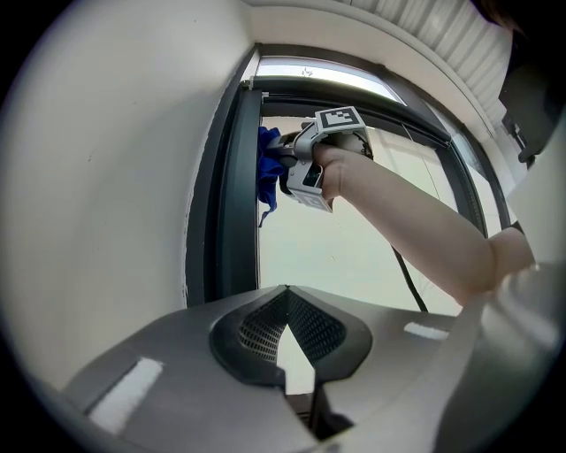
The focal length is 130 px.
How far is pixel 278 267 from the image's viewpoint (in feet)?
0.808

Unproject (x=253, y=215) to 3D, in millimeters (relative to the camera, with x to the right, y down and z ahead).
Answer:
(-41, -10, 173)

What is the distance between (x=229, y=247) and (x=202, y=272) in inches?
1.91

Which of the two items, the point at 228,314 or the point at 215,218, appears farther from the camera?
the point at 215,218

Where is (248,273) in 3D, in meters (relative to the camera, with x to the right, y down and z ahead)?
(-0.044, 0.063, 0.155)

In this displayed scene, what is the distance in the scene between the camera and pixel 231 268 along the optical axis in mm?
157

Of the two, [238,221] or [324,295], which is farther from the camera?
[238,221]

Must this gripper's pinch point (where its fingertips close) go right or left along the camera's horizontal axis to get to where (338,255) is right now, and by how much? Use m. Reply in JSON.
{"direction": "right", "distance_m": 0.102}

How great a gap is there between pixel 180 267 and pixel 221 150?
19.5 cm

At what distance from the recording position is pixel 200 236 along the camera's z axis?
6.24 inches

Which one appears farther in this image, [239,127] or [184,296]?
[239,127]

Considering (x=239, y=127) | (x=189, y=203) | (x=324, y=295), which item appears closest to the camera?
(x=324, y=295)

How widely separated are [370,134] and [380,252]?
15.04 inches

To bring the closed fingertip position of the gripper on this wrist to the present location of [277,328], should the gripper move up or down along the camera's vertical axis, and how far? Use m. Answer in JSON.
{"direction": "down", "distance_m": 0.030}

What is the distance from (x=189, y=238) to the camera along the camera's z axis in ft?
0.515

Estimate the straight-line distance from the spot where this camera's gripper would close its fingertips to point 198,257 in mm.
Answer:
126

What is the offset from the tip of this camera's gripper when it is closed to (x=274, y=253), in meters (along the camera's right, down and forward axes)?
(-0.026, 0.005, 0.142)

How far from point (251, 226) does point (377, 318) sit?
0.509ft

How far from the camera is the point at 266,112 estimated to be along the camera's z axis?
322mm

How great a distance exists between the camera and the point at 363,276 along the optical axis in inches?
9.76

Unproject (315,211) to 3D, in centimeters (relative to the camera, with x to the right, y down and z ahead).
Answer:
(6.5, -2.5, 27.6)

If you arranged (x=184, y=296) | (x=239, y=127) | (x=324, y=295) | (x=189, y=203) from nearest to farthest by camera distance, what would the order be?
1. (x=324, y=295)
2. (x=184, y=296)
3. (x=189, y=203)
4. (x=239, y=127)

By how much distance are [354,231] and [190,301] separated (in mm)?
315

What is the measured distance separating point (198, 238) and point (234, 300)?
117 mm

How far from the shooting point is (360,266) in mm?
252

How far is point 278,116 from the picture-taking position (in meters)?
0.339

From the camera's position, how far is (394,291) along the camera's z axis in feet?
0.789
